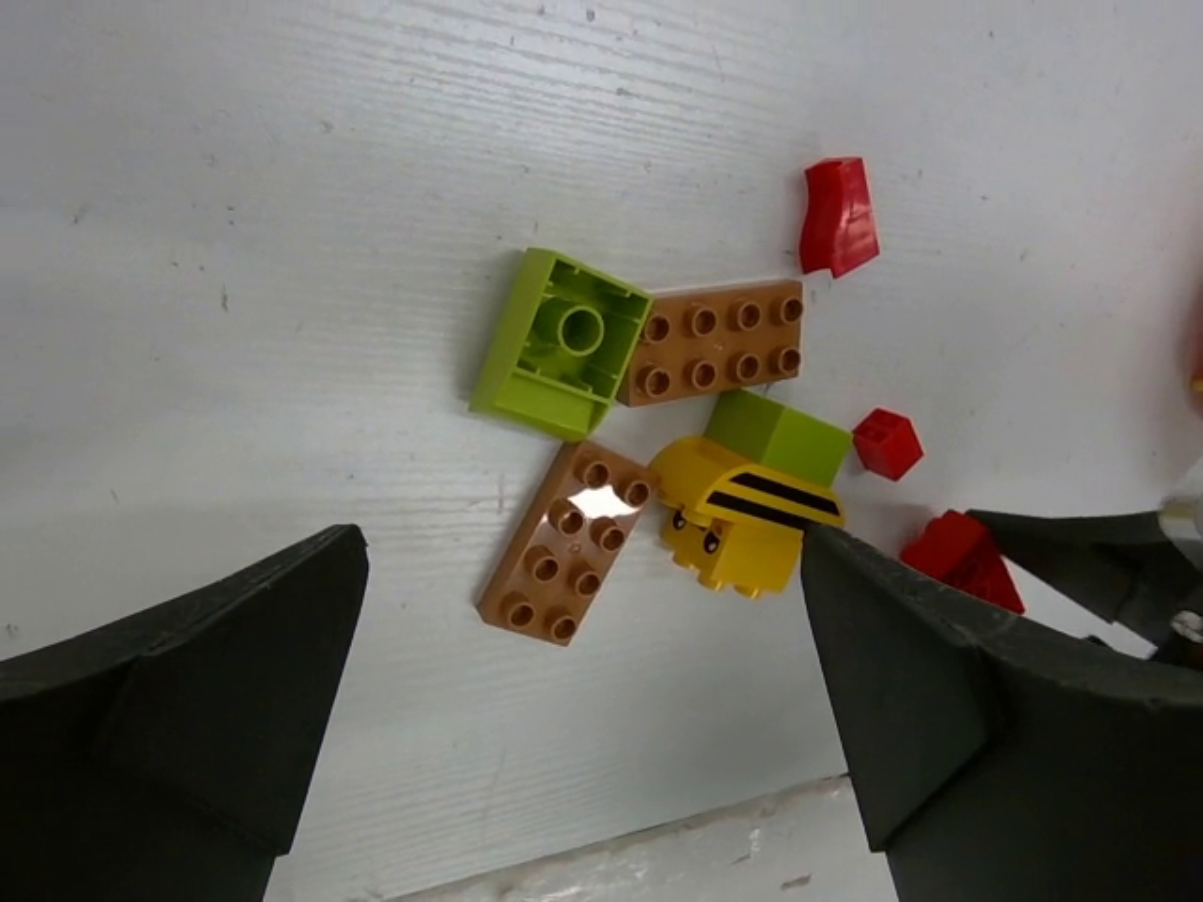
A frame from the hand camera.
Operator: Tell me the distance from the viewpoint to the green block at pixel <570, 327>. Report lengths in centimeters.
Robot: 19.8 cm
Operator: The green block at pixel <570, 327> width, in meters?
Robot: 0.035 m
